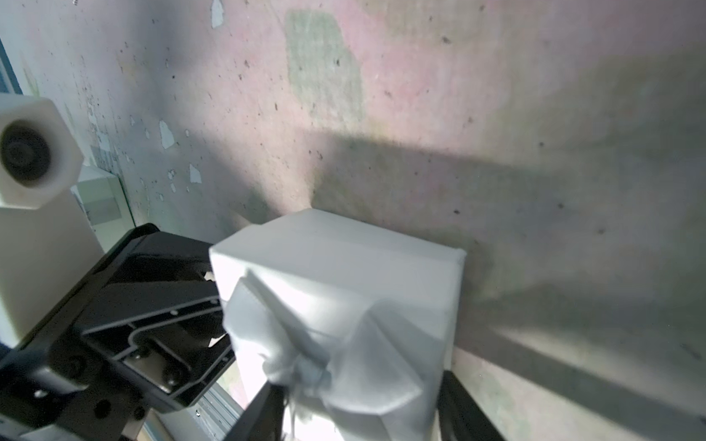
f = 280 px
Q1. How far back from the lens is the white ribbon bow at column 372, row 367? Measure in mm. Tell me briefly.
A1. About 71mm.

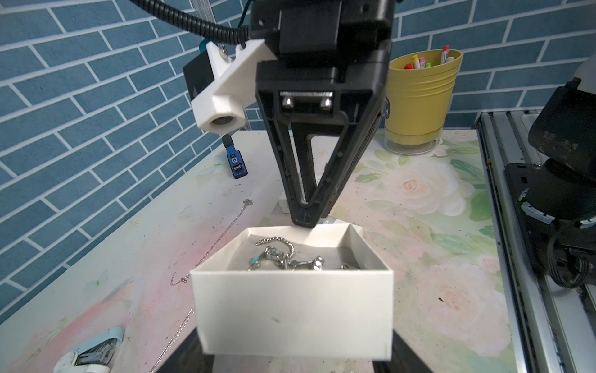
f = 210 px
Q2. How far back from the lens is the spot at pixel column 73, row 213? Measure in mm. Tell me briefly.
A2. About 452mm.

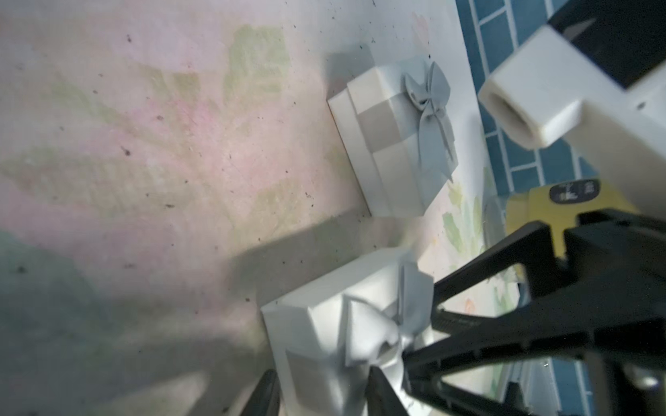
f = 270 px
Q3. How far back from the lens is the spot at pixel column 277, row 245? Measure in mm. Tell me briefly.
A3. About 114mm.

